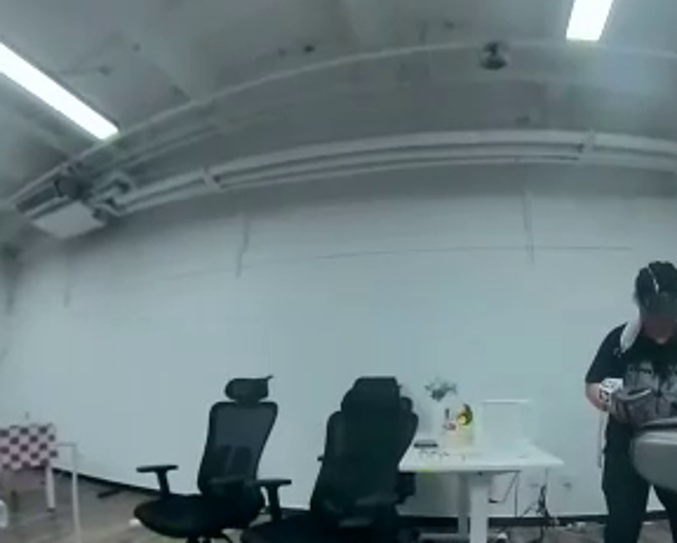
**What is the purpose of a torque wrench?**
A torque wrench is used to tighten a fastener to a specified torque.

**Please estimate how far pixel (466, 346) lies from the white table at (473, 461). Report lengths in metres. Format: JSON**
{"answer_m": 1.5}

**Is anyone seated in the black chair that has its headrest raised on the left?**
No, that chair is empty.

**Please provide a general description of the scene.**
The photo shows a room with a pale wall, exposed ceiling pipes and bright strip lights. Two black office chairs stand near a white desk holding a few small items. At the right, a person in dark clothing and a cap is looking downward.

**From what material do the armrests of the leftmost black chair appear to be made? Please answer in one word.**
Plastic

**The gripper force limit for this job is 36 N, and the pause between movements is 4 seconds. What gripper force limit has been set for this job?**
36 N

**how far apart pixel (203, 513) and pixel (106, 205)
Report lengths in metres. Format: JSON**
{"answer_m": 3.2}

